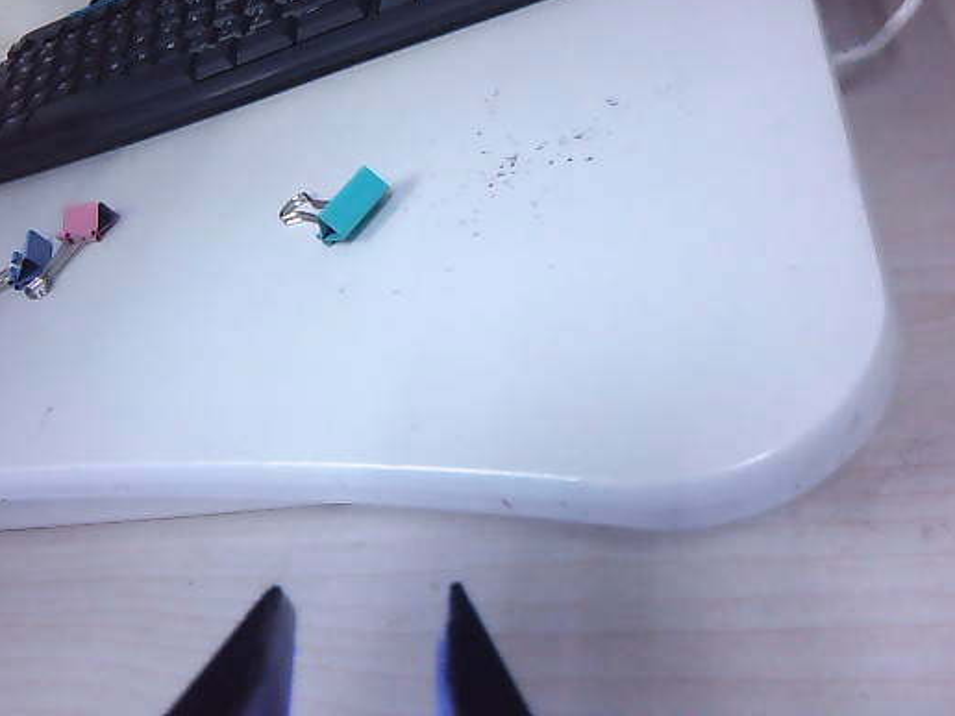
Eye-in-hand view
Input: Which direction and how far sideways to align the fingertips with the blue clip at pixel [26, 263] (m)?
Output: left 0.179 m
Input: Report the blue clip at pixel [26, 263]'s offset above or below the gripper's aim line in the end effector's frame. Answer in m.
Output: down 0.106 m
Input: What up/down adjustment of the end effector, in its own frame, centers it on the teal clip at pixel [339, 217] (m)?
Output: down 0.049 m
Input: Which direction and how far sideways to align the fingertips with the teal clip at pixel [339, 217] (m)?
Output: left 0.032 m
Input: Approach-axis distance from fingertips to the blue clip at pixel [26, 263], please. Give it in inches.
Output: 9.6 in
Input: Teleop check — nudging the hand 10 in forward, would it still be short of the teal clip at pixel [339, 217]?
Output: no
